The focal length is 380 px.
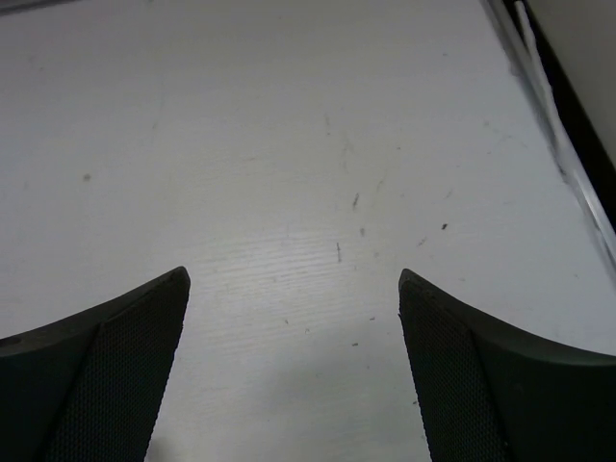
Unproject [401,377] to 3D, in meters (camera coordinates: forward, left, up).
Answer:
(0.260, -0.065, -0.098)

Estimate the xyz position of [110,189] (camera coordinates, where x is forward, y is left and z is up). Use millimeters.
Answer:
(324, 171, 41)

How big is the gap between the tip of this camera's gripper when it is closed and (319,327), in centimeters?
13.5

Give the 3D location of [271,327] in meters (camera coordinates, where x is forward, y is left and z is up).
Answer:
(0.277, 0.027, -0.067)

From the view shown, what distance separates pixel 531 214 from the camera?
0.954 feet

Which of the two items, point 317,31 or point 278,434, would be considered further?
point 317,31

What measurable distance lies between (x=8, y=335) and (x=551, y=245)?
42.3cm

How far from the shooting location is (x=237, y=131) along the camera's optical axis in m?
0.333

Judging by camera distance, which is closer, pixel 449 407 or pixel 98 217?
pixel 449 407

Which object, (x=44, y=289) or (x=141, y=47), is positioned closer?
(x=44, y=289)

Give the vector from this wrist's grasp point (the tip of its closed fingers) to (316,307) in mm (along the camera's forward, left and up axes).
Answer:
(130, -12, -36)

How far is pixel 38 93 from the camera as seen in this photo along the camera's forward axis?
1.193 feet

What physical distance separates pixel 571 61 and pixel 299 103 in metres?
0.281

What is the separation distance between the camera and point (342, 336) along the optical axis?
272 millimetres

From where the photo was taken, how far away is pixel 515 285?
27.5 centimetres

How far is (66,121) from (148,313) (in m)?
0.325

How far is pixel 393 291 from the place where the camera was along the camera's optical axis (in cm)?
28.0

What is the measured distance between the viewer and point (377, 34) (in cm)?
35.8

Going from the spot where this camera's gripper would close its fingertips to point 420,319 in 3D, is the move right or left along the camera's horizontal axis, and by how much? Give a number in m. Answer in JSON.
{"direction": "right", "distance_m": 0.042}

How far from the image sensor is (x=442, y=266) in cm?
28.3

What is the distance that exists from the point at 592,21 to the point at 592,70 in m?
0.043

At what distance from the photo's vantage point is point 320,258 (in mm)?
291

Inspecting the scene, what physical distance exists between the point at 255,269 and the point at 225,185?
79 mm

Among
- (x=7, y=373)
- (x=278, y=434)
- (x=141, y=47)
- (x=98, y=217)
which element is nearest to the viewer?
(x=7, y=373)

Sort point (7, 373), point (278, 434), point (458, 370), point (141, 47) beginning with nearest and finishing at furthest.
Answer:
point (7, 373)
point (458, 370)
point (278, 434)
point (141, 47)

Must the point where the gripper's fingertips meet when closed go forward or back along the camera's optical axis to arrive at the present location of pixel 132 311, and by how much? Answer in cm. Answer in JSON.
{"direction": "back", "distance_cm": 4.7}

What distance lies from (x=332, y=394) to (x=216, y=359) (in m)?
0.087
